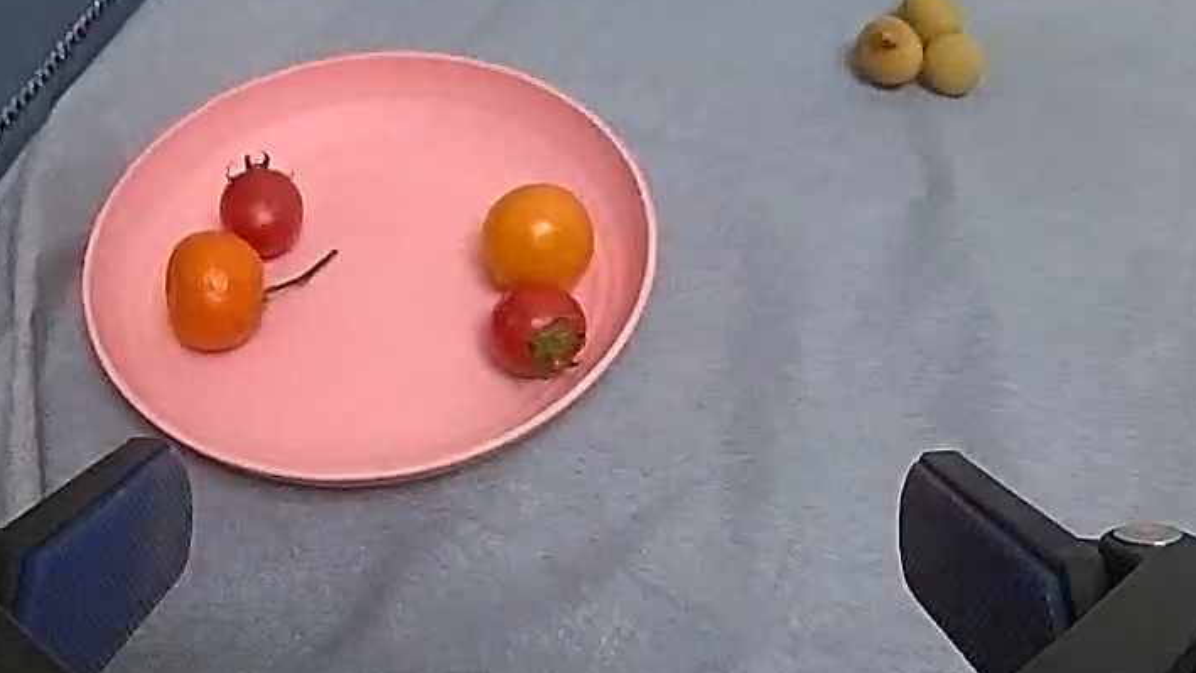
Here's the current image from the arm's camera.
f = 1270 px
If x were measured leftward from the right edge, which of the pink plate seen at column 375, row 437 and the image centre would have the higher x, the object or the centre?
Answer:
The object.
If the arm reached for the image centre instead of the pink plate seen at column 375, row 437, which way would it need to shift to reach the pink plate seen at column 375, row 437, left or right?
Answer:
Left.
